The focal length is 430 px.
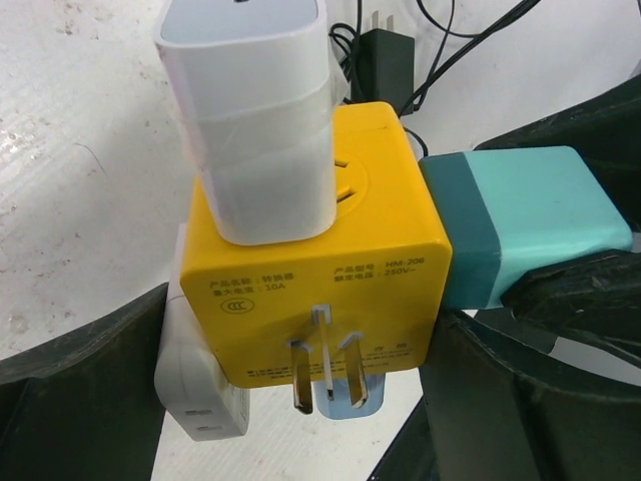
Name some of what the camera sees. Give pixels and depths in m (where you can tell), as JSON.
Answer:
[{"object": "yellow cube socket", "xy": [317, 271], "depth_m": 0.093}, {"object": "black adapter", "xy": [383, 55], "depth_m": 0.269}, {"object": "light blue plug", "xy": [348, 401]}, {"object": "teal USB plug", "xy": [518, 220], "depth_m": 0.105}, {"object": "white charger", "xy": [192, 386], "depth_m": 0.109}, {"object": "white plug", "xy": [252, 110], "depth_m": 0.069}]

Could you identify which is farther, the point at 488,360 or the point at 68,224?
the point at 68,224

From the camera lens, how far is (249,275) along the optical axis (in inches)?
3.60

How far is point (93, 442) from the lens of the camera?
0.086 metres

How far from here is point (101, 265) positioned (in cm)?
21.2

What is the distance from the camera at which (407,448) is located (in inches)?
13.71

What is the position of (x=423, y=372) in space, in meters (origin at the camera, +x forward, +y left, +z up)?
(0.134, -0.032, -0.041)

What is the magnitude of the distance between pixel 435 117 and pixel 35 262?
27.9 cm

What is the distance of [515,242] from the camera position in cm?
10.1

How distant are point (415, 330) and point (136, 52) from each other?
7.56 inches

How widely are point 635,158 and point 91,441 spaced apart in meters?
0.165

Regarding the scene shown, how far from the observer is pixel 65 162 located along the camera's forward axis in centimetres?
19.9

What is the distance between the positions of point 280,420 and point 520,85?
34.8 cm

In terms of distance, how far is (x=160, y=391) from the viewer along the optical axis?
0.109 metres

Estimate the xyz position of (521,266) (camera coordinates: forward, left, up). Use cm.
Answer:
(10.2, -4.7, -0.6)

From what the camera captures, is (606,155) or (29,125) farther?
(29,125)

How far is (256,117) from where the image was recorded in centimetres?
7.0
